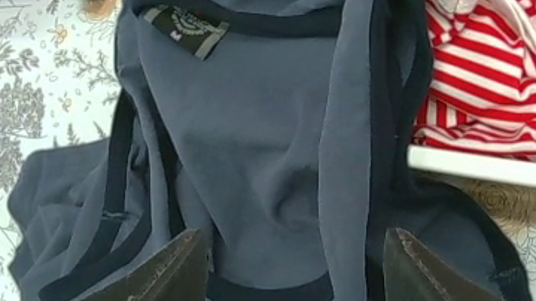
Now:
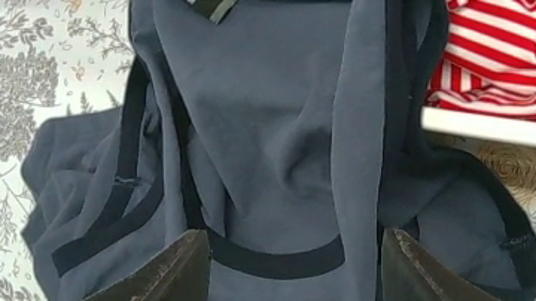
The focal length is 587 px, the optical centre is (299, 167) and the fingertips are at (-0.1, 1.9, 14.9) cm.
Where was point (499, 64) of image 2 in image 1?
[484, 101]
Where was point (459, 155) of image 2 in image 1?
[446, 190]
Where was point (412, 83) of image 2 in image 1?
[397, 122]
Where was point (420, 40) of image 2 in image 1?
[405, 77]
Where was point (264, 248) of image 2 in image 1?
[253, 283]
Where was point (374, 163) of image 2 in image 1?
[361, 199]
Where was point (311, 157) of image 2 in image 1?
[299, 191]
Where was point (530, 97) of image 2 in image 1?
[515, 134]
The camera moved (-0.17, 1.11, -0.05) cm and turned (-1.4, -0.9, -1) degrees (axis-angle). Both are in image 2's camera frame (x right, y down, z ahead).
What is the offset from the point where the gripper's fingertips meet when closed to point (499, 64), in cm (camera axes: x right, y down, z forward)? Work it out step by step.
Match in image 1: (484, 101)
Lens distortion: small
Without the rotation = (484, 101) rotated by (1.4, 0.9, 1) degrees = (496, 89)
Disparity in y = 89 − 64 = 25 px
Pixels from centre = 89 − 167 = -78 px
Depth = (focal length × move down − pixels from centre × move ahead) ÷ disparity = (587 × 1.11 − (-78) × (-0.05)) ÷ 25 = (651.57 − 3.9) ÷ 25 = 647.67 ÷ 25 = 25.9 cm
Right of the camera = (x − centre x) × depth ÷ focal length = (499 − 299) × 25.9 ÷ 587 = 8.8 cm
Down from the camera = (y − centre y) × depth ÷ focal length = (64 − 167) × 25.9 ÷ 587 = -4.5 cm
Offset = (right, down, depth) − fingertips = (8.8, -4.5, 25.9) − (-0.1, 1.9, 14.9) = (8.9, -6.4, 11.0) cm
Would closing now pinch that exact spot? no
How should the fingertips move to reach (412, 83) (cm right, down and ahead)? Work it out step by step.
Match in image 1: (397, 122)
Lens distortion: small
Without the rotation = (397, 122) rotated by (1.4, 0.9, 1) degrees = (408, 109)
Disparity in y = 109 − 83 = 26 px
Pixels from centre = 109 − 167 = -58 px
Depth = (focal length × move down − pixels from centre × move ahead) ÷ disparity = (587 × 1.11 − (-58) × (-0.05)) ÷ 26 = (651.57 − 2.9) ÷ 26 = 648.67 ÷ 26 = 24.9 cm
Right of the camera = (x − centre x) × depth ÷ focal length = (412 − 299) × 24.9 ÷ 587 = 4.8 cm
Down from the camera = (y − centre y) × depth ÷ focal length = (83 − 167) × 24.9 ÷ 587 = -3.6 cm
Offset = (right, down, depth) − fingertips = (4.8, -3.6, 24.9) − (-0.1, 1.9, 14.9) = (4.9, -5.5, 10.0) cm
Would closing now pinch that exact spot? no
